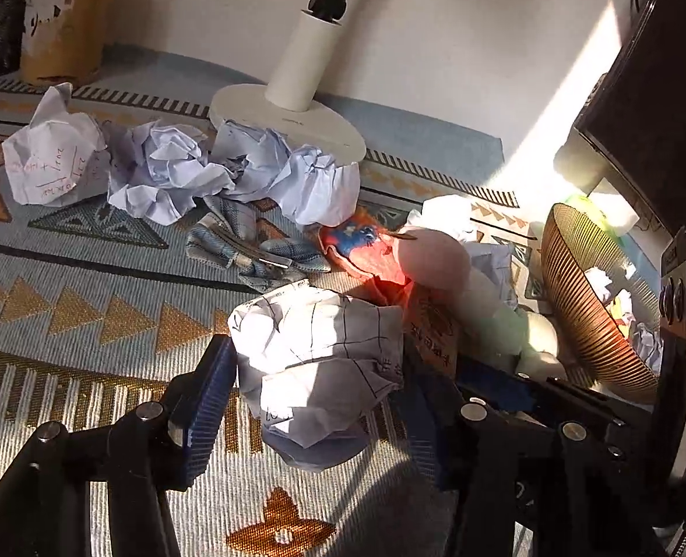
Depth comparison between the patterned mat located at [22, 327] and the gold ribbed bowl located at [581, 287]: which is farther?
Answer: I think the gold ribbed bowl.
Find which of the point at [156, 128] and the point at [305, 165] lies farther from the camera.
Answer: My answer is the point at [305, 165].
Depth reading at the folded checked cloth located at [243, 246] in m? A rough figure will do.
Answer: Depth: 0.19 m.
How much is the distance from the patterned mat located at [22, 327] to the point at [184, 156] in m? A rough figure will do.
Answer: Just about 0.12 m.
Checking: how far is the pen holder located at [66, 19] from my camera right now in m? A rough figure will do.
Answer: 0.17 m, roughly.
Of the two, the point at [108, 211] and the point at [561, 399], which one is farther back?
Answer: Farther: the point at [108, 211]
